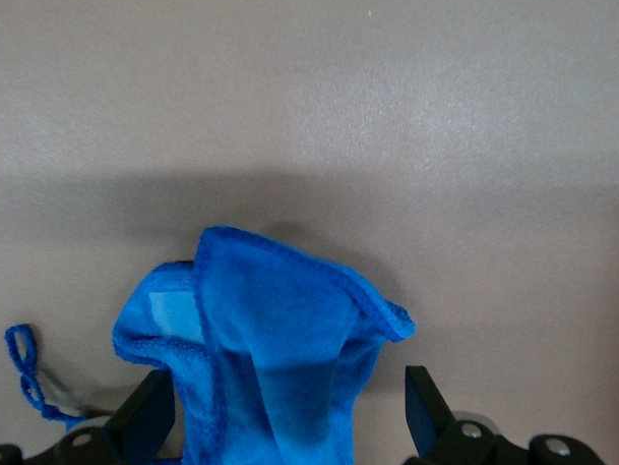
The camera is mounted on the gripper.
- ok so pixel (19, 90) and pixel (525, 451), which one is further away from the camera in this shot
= pixel (19, 90)
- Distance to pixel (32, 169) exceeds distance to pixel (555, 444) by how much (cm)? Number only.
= 8.0
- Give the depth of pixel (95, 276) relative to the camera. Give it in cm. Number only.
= 18.2
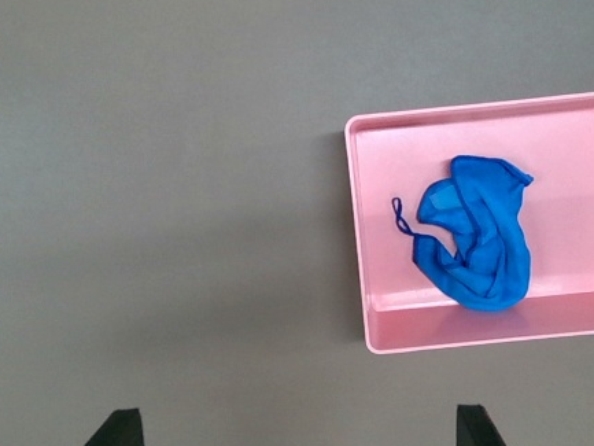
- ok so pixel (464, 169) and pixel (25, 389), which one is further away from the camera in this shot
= pixel (25, 389)
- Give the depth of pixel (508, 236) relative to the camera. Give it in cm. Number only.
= 56.9
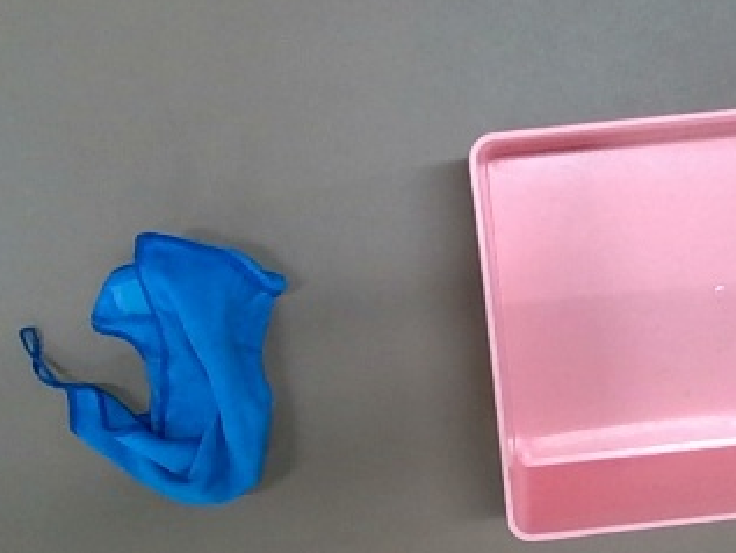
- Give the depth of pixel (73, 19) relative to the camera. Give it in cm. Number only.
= 62.1
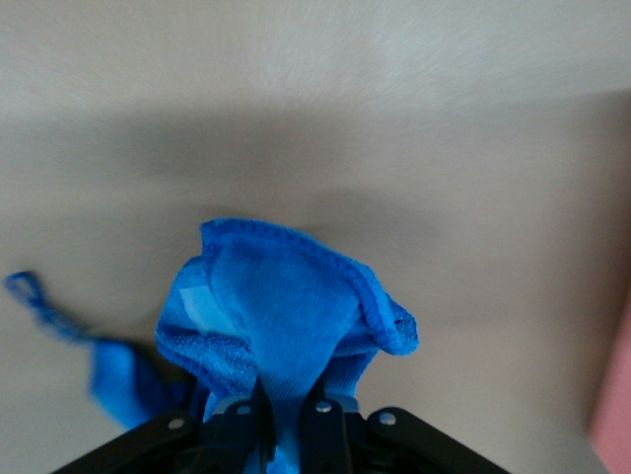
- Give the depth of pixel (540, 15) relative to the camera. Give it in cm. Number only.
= 16.0
